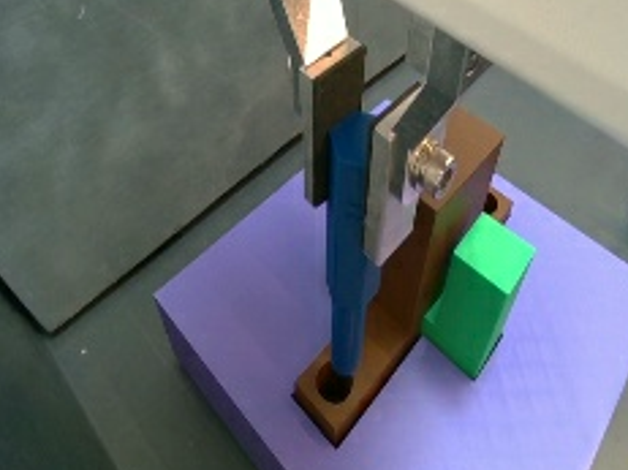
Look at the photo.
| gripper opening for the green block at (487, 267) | 3.1 centimetres |
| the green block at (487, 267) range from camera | 20.2 centimetres |
